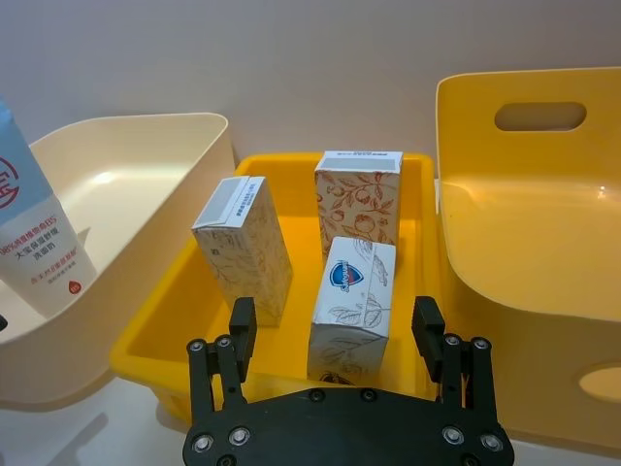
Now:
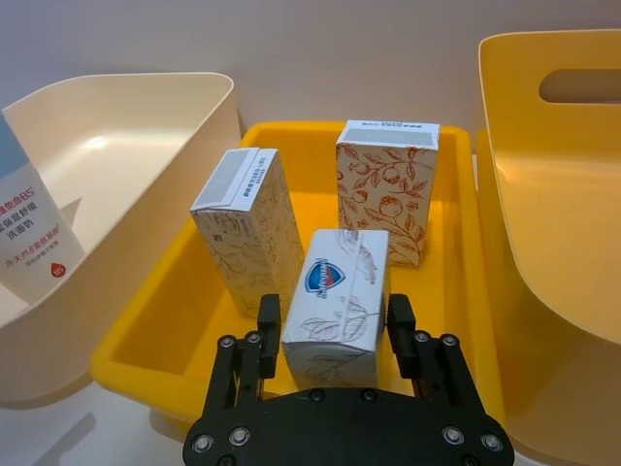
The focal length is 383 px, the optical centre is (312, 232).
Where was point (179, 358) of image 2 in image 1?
[182, 360]
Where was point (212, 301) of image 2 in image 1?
[211, 312]
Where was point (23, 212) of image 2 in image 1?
[47, 236]
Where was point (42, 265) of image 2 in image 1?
[61, 283]
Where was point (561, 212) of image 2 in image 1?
[520, 225]
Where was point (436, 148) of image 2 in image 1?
[398, 171]
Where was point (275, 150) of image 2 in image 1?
[263, 178]
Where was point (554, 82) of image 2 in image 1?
[507, 113]
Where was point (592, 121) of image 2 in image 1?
[543, 146]
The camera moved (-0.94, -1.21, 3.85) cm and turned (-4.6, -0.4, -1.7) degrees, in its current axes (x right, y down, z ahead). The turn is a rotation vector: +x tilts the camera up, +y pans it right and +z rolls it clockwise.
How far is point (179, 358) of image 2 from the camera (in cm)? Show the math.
Match in image 1: (182, 360)
Lens distortion: small
With the camera's turn undone = (182, 360) rotated by (4.6, 0.4, 1.7) degrees = (185, 323)
Disparity in y = 323 - 358 = -35 px
Pixels from centre = 323 - 232 = 91 px
Depth = (focal length * move down - pixels from centre * move ahead) / disparity = (383 * (-1.21) - 91 * 3.85) / (-35) = (-463.43 - 350.35) / (-35) = -813.78 / (-35) = 23.3 cm
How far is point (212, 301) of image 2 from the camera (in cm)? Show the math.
Match in image 1: (211, 312)
Lens distortion: small
With the camera's turn undone = (211, 312) rotated by (4.6, 0.4, 1.7) degrees = (213, 277)
Disparity in y = 277 - 301 = -24 px
Pixels from centre = 277 - 232 = 45 px
Depth = (focal length * move down - pixels from centre * move ahead) / disparity = (383 * (-1.21) - 45 * 3.85) / (-24) = (-463.43 - 173.25) / (-24) = -636.68 / (-24) = 26.5 cm
